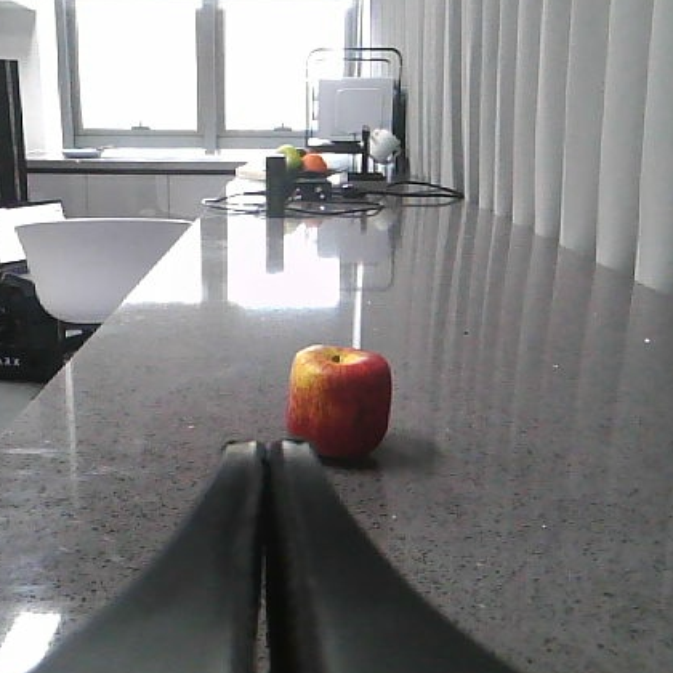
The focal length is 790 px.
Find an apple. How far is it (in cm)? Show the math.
Position in the image: (340, 385)
Endpoints: (334, 458), (343, 346)
Span in pixels = sqrt((343 - 334)**2 + (458 - 346)**2) = 112 px
Actual span ~ 7.3 cm
Distance = focal length * actual span / span in pixels = 790 * 7.3 / 112 = 51.5 cm
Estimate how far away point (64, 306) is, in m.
2.408
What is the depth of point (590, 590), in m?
0.372
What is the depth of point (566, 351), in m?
0.747
